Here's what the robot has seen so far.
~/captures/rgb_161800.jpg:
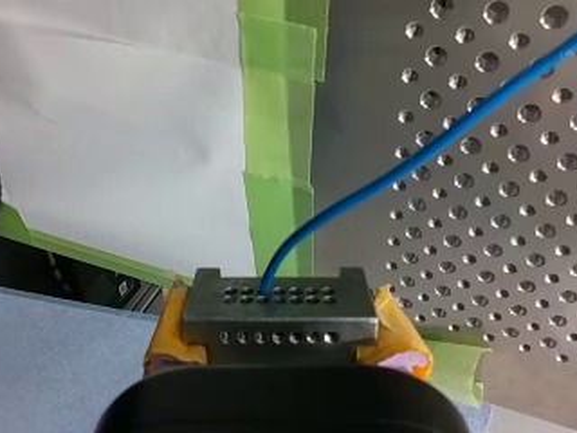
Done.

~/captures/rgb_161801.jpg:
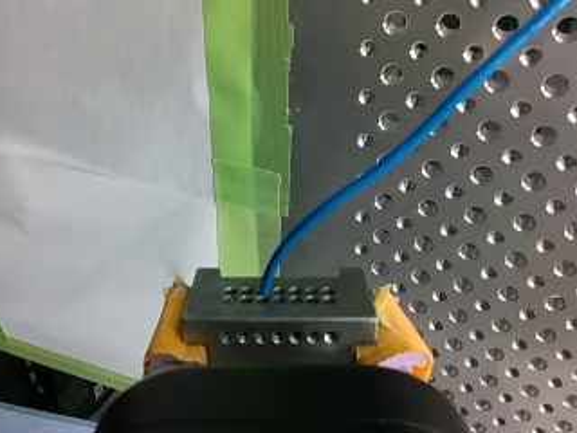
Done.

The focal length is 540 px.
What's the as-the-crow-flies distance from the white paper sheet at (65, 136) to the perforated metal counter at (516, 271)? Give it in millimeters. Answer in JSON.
{"value_mm": 265}

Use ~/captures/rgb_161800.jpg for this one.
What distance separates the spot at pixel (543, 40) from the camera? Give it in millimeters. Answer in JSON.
{"value_mm": 212}

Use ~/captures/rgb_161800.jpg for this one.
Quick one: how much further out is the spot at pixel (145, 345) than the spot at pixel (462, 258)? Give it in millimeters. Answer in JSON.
{"value_mm": 144}

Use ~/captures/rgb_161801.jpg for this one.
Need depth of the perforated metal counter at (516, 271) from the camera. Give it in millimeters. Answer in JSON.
{"value_mm": 254}

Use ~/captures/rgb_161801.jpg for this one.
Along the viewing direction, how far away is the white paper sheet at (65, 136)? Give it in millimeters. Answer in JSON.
{"value_mm": 333}

